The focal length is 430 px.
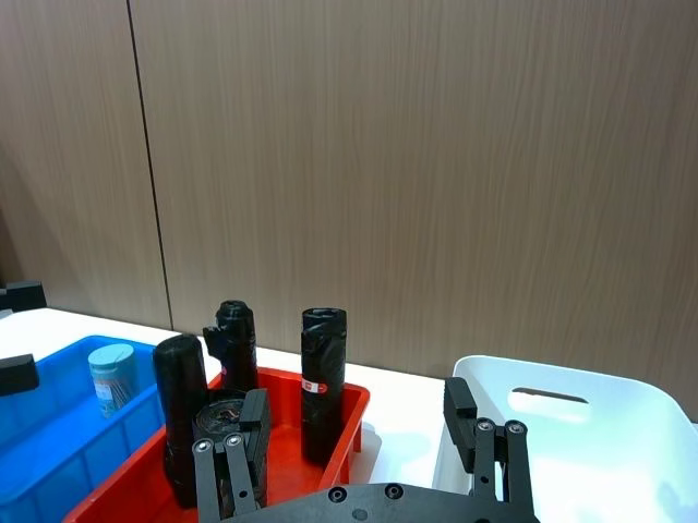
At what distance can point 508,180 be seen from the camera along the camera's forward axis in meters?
0.510

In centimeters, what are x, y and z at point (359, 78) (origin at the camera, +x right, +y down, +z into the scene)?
(1.5, -22.7, 53.0)

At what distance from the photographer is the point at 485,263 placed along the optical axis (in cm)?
54.9

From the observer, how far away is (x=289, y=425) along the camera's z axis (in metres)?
0.507

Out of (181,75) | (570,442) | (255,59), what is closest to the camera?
(570,442)

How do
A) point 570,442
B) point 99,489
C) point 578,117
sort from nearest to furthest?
point 99,489 < point 570,442 < point 578,117

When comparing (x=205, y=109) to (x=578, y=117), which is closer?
(x=578, y=117)

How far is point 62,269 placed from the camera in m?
0.785

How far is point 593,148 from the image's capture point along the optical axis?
47.3 centimetres

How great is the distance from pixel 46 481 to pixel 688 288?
0.667 meters

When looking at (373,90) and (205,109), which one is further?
(205,109)

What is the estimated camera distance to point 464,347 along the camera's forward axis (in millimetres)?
593

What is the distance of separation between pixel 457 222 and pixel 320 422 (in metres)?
0.292

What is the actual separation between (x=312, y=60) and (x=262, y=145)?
0.131 meters

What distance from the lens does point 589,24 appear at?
44.0 centimetres

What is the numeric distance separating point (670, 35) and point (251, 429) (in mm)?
531

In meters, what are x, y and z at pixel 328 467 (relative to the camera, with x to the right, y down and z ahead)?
(-0.016, 0.176, 0.365)

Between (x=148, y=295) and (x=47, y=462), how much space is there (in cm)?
32.6

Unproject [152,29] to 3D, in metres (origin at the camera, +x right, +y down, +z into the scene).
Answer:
(-0.272, -0.324, 0.593)

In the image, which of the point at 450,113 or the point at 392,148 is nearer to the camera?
the point at 450,113

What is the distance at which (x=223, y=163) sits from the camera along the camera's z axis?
0.624 m

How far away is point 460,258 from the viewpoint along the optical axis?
0.557 metres

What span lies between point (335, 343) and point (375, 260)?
7.74 inches
